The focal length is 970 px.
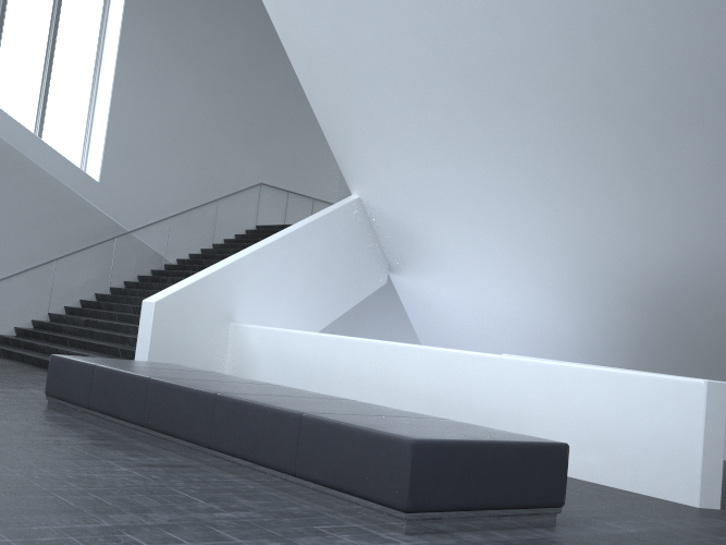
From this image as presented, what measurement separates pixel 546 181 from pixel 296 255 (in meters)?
5.07

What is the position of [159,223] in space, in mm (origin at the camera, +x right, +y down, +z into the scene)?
(-4671, -1112, 21998)

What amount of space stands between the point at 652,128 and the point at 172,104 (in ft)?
45.9

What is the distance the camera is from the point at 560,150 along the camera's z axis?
40.1ft

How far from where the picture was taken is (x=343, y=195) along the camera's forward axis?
2741 cm

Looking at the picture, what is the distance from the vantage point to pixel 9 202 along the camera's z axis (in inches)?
737

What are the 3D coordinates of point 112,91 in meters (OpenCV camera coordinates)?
(-5.44, -3.93, 20.64)

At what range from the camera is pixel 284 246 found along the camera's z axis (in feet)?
52.7

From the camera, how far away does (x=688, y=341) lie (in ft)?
43.7

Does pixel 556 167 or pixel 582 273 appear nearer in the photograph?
pixel 556 167

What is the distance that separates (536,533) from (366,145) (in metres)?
10.7

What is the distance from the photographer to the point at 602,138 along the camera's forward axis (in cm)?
1137

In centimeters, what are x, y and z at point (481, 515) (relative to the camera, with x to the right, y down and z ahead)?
(75, 154, 629)

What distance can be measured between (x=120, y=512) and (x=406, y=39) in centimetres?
888

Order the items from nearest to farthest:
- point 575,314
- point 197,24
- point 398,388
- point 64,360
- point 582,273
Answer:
point 64,360, point 398,388, point 582,273, point 575,314, point 197,24

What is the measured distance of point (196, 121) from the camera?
22769 millimetres

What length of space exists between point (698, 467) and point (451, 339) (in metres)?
11.8

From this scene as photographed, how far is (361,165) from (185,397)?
972 cm

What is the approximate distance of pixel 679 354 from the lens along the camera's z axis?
13.8 metres

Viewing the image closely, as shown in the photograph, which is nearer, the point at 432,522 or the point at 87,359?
the point at 432,522

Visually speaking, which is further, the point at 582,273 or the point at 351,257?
the point at 351,257

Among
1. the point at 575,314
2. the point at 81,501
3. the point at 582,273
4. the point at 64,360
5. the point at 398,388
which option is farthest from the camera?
the point at 575,314

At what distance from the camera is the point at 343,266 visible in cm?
1798
